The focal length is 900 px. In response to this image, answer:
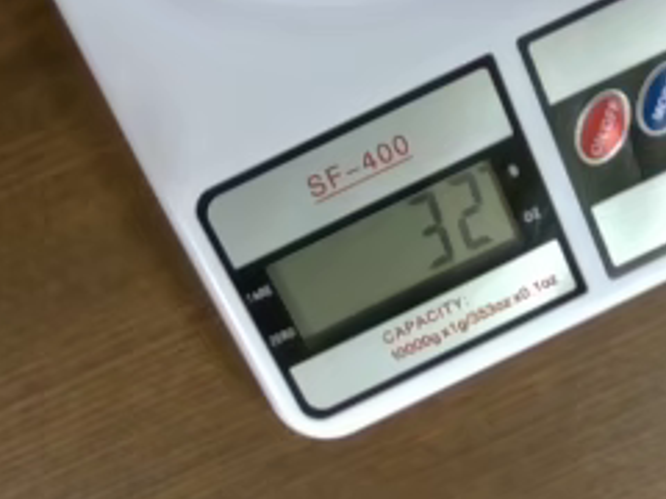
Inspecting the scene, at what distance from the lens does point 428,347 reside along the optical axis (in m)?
0.195

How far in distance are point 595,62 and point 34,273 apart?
131 millimetres

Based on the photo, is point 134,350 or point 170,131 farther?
point 134,350

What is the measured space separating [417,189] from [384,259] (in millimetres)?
16

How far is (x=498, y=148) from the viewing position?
0.616ft

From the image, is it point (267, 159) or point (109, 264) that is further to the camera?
point (109, 264)

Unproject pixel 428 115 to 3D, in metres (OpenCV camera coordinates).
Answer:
(0.020, -0.027, 0.185)

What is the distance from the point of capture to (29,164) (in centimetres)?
20.7

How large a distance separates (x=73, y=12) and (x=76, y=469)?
0.338 feet

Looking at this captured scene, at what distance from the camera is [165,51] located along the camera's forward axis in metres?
0.181

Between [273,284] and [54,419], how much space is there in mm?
65

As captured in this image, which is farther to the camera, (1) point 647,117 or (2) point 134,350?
(2) point 134,350

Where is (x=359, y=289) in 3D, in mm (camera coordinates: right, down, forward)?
(6, 9, 192)

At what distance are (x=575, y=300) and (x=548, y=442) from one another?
40 mm

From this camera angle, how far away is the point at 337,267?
7.50 inches

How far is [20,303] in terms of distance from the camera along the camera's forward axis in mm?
210

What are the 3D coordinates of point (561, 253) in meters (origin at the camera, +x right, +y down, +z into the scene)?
(0.050, 0.001, 0.193)

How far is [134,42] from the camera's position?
180mm

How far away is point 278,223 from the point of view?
0.188m

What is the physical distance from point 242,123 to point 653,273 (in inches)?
3.71

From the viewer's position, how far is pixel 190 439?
0.698 feet
